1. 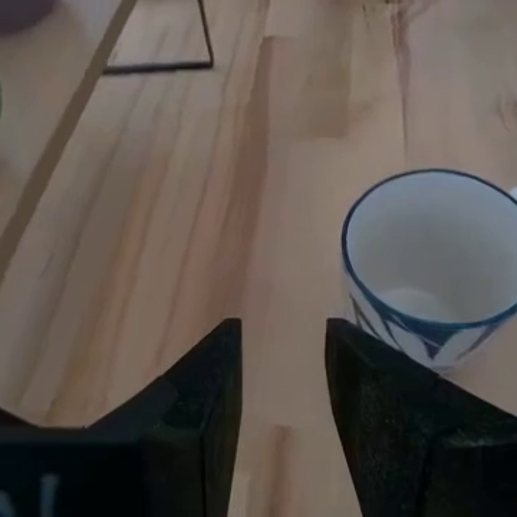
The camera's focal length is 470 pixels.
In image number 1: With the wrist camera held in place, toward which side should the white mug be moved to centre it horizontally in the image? left
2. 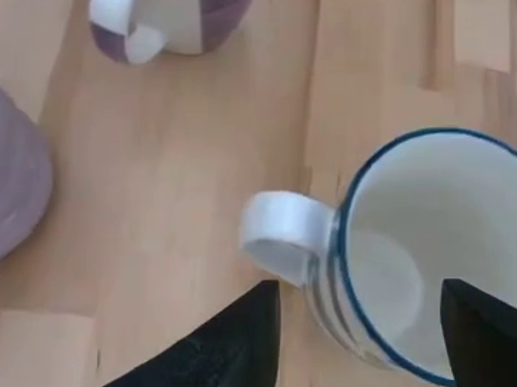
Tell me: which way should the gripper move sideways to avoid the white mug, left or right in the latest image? right
